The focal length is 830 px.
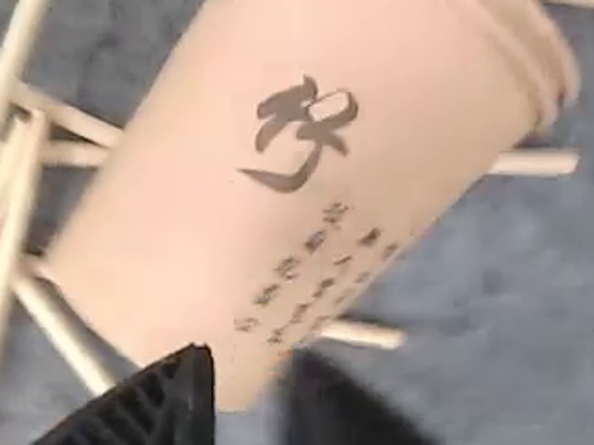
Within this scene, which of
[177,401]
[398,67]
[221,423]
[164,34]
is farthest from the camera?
[221,423]

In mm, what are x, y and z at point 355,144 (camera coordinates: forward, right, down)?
(144, 10, -14)

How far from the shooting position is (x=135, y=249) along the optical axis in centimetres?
15.5

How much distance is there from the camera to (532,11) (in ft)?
0.456

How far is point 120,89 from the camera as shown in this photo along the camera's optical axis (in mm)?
209

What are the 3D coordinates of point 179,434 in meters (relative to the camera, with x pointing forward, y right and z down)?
(0.112, -0.016, 0.029)

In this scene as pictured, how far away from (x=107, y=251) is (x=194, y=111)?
0.106 ft

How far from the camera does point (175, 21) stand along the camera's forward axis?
8.14 inches

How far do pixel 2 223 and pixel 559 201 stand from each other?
144mm

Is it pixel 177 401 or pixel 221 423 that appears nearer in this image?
pixel 177 401

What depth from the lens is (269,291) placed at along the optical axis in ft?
0.499

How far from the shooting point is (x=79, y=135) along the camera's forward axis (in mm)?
210

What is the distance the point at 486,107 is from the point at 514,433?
12.1cm

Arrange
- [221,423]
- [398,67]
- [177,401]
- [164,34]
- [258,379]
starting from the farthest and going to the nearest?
1. [221,423]
2. [164,34]
3. [258,379]
4. [398,67]
5. [177,401]

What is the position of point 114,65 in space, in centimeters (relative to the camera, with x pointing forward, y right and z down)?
(20.8, -4.6, -3.9)

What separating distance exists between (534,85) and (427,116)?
0.020 metres

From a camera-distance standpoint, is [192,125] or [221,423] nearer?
[192,125]

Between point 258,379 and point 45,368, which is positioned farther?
point 45,368

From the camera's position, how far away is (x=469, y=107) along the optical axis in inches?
5.76

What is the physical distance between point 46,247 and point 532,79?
0.431 ft

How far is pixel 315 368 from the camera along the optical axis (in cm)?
12.5

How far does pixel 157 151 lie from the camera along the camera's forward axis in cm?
15.4

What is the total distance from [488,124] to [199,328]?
65 mm
